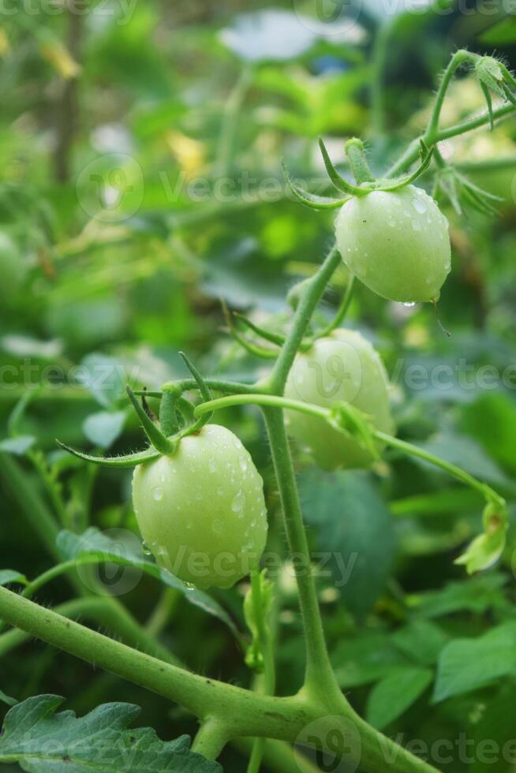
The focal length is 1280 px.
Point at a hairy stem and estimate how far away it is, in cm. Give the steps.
Pixel: (304, 573)
Edges: (273, 410), (327, 703)
Span in the image = sqrt((327 - 273)^2 + (703 - 410)^2) = 298 px
Real span ≈ 9.3 cm
Distance from the camera = focal length * real span / span in the image = 1280 * 9.3 / 298 = 39.9 cm
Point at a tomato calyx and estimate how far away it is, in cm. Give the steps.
Pixel: (160, 427)
Edges: (97, 464), (209, 390)
Span in the image = sqrt((209 - 97)^2 + (464 - 390)^2) = 134 px
Real span ≈ 3.8 cm
Distance from the camera = focal length * real span / span in the image = 1280 * 3.8 / 134 = 36.3 cm
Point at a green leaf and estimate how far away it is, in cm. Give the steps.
Pixel: (139, 561)
Edges: (60, 532), (235, 627)
Span in the image = sqrt((235 - 60)^2 + (627 - 532)^2) = 199 px
Real span ≈ 6.7 cm
Distance from the camera = focal length * real span / span in the image = 1280 * 6.7 / 199 = 43.1 cm
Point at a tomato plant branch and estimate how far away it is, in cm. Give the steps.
Pixel: (375, 435)
Edges: (198, 406), (503, 503)
Span in the image = sqrt((503 - 198)^2 + (503 - 406)^2) = 320 px
Real span ≈ 9.6 cm
Distance from the camera = focal length * real span / span in the image = 1280 * 9.6 / 320 = 38.4 cm
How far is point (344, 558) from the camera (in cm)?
53.8
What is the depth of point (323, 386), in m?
0.42
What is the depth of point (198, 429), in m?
0.37
